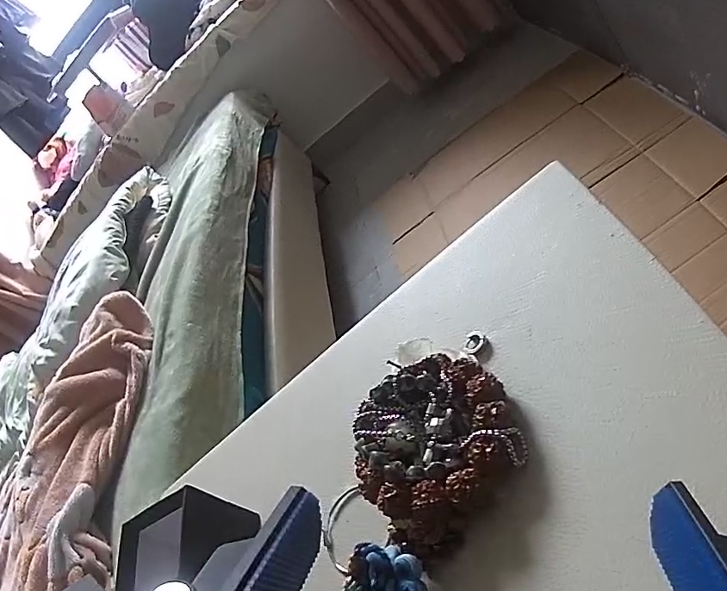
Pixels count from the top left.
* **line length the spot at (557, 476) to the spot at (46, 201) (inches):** 104.3
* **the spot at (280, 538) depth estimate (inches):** 3.6
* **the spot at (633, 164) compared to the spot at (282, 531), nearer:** spot at (282, 531)
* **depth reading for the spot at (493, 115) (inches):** 51.8
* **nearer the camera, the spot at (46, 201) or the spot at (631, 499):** spot at (631, 499)
